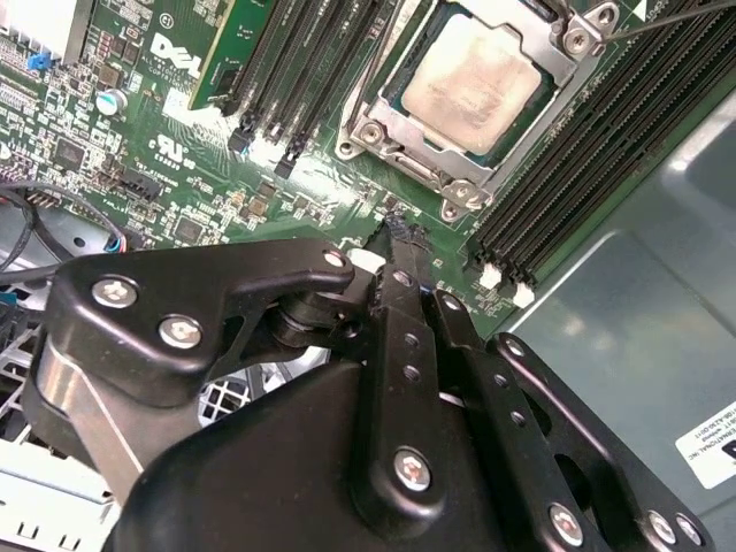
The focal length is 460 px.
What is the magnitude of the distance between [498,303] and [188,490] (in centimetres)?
20.6

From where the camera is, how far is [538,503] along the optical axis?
0.07 meters

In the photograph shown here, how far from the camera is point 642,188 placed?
20.0cm

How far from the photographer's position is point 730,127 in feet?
0.59

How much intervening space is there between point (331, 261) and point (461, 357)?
0.130ft

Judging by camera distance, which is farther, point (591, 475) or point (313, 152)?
point (313, 152)

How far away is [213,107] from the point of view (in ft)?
0.55

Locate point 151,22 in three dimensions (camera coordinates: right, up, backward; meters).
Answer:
(-0.081, 0.095, -0.170)

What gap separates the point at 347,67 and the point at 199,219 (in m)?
0.10

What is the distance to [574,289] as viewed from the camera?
21.2 cm

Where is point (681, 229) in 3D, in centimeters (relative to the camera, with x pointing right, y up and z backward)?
(12.2, 1.7, -17.4)

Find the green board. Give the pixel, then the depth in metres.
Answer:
(174, 151), 0.197 metres

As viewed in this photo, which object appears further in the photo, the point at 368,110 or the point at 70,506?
the point at 70,506

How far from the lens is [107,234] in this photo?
22.9 centimetres

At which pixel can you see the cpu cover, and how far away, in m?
[560, 71], 0.171 m

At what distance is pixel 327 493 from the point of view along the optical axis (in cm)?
6.0

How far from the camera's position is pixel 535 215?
0.678 ft

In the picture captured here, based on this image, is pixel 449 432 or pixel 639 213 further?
pixel 639 213

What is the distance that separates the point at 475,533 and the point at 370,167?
0.521 feet
